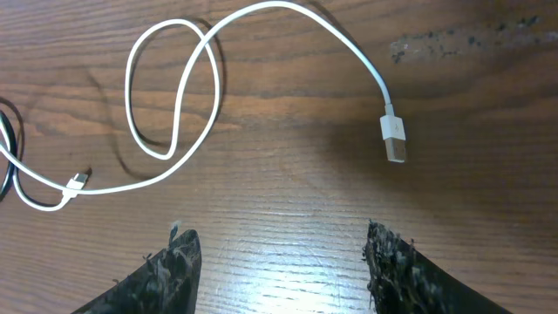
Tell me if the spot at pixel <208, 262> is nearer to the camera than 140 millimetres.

No.

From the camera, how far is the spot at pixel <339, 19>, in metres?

0.182 metres.

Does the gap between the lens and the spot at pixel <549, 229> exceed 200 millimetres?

No.

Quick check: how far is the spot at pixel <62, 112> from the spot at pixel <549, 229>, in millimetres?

353 millimetres.

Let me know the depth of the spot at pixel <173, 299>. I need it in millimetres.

83 millimetres.

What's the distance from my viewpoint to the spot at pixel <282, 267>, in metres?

0.179 metres.

